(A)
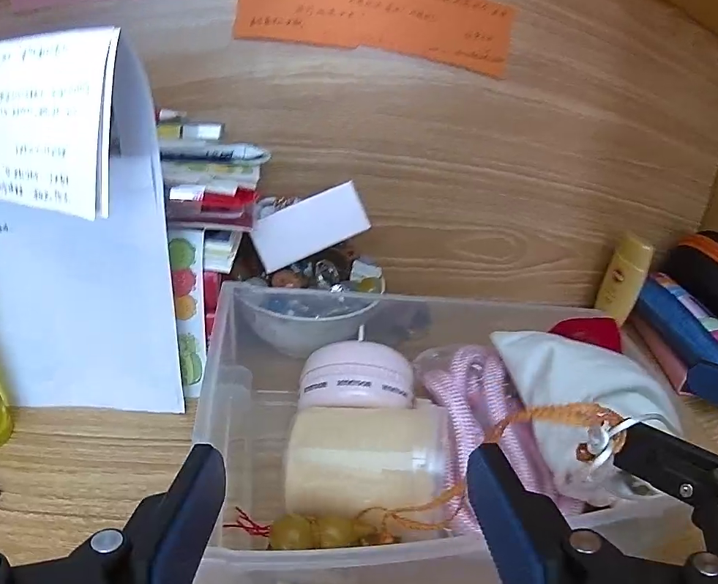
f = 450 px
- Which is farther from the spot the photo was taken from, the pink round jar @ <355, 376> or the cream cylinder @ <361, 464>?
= pink round jar
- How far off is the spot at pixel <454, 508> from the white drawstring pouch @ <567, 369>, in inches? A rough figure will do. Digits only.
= 3
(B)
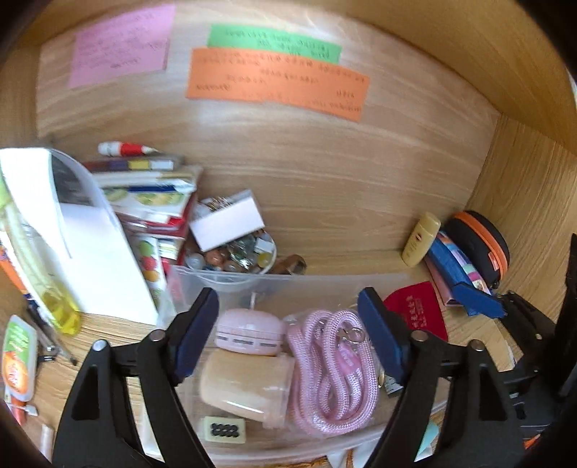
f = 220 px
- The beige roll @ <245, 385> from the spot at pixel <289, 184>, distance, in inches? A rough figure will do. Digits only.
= 9
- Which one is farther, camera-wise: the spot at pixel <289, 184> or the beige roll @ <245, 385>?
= spot at pixel <289, 184>
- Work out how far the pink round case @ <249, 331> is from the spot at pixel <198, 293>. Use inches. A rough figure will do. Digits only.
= 3
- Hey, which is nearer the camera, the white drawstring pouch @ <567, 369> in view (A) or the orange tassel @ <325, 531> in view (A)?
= orange tassel
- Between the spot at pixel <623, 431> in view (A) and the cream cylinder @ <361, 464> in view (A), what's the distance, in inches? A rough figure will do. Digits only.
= 4
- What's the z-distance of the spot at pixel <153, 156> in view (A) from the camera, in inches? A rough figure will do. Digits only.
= 7
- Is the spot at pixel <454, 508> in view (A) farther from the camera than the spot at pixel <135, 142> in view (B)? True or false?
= false
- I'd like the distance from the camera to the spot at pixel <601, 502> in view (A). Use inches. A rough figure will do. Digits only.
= 6
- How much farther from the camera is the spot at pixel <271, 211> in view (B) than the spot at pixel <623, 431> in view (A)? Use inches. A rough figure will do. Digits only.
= 6
